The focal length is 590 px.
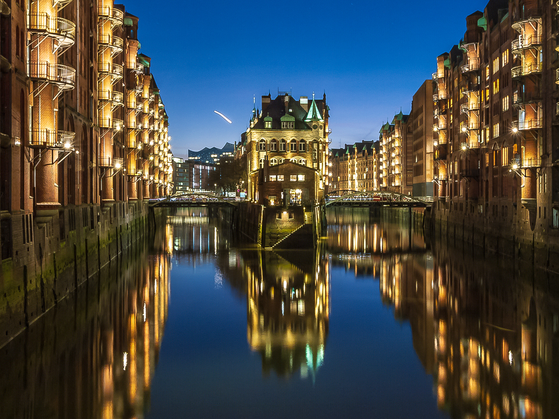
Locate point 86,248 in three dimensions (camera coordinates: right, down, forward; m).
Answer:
(-11.66, 2.39, 36.00)

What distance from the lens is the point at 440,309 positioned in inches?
1204

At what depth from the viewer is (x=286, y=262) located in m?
48.5

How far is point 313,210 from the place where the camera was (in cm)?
5835

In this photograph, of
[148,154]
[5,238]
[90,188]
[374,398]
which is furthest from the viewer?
[148,154]

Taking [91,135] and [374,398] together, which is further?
[91,135]

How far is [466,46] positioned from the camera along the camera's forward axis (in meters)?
60.9

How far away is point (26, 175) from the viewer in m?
24.4

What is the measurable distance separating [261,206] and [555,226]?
28.9 meters

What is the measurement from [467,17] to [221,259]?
3581 cm

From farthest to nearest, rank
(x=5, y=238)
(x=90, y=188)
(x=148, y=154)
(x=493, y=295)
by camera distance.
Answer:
(x=148, y=154) → (x=90, y=188) → (x=493, y=295) → (x=5, y=238)

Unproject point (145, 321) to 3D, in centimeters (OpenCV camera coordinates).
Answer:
(-626, 523, 2786)

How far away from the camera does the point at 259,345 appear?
78.2ft

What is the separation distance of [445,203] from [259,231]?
962 inches

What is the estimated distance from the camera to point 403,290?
36.4 m

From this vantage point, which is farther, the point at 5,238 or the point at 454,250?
the point at 454,250

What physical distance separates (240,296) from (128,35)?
4035cm

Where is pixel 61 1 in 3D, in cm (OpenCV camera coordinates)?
(-1009, -963, 2757)

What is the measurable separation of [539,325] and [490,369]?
738cm

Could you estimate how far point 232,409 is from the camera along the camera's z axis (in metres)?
17.0

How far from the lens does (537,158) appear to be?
132 feet

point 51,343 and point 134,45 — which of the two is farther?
point 134,45

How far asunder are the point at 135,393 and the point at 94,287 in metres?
17.3
